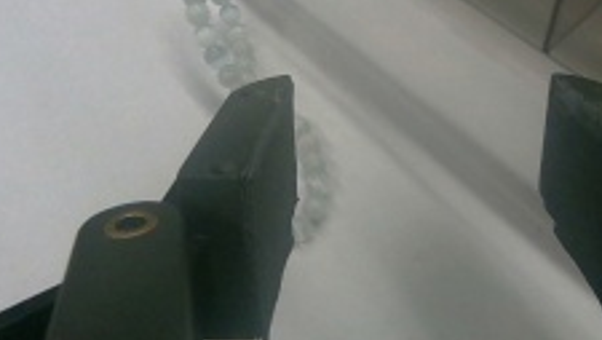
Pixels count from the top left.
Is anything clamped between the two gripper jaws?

No, the jaws are open

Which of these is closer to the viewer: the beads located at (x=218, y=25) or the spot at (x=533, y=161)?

The spot at (x=533, y=161), by the look of it.

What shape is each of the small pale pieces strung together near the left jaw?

Round, like little balls

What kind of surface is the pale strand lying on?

A white, flat surface

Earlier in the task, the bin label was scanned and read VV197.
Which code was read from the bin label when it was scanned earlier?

VV197

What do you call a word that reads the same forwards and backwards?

A palindrome

